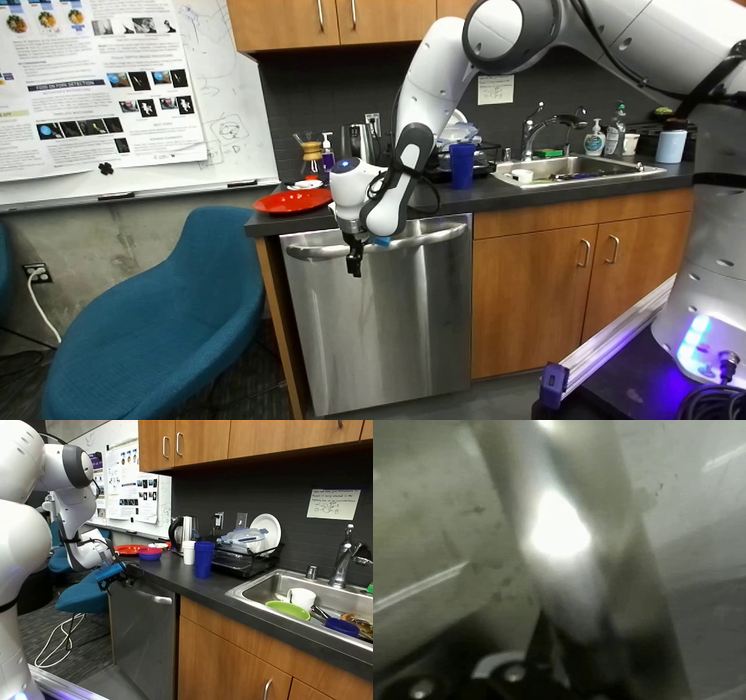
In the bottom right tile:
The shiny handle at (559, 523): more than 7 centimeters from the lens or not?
Yes.
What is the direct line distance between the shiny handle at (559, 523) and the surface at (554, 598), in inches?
Approximately 0.7 inches.
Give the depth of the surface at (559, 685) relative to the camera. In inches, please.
Approximately 4.4 inches.
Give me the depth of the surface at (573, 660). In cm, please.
Approximately 12.4 centimeters.
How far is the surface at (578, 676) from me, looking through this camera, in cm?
Approximately 12.5 centimeters.
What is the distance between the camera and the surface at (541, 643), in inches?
Approximately 5.1 inches.
